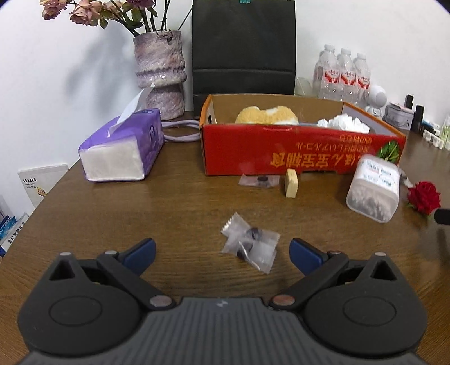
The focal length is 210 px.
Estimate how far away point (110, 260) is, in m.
0.082
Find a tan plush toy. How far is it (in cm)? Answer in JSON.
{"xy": [266, 114], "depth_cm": 31.1}
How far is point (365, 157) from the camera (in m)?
0.234
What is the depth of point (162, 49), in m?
0.404
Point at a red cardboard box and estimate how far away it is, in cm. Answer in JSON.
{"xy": [295, 151], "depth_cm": 25.7}
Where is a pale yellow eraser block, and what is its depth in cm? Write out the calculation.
Pixel: (291, 183)
Opposite edges: (291, 168), (291, 198)
Size in pixels = 198 − 168 = 30 px
Physical size ≈ 3.6 cm
Distance from the camera = focal length × physical size ÷ size in pixels = 210 × 3.6 ÷ 30 = 25.2 cm
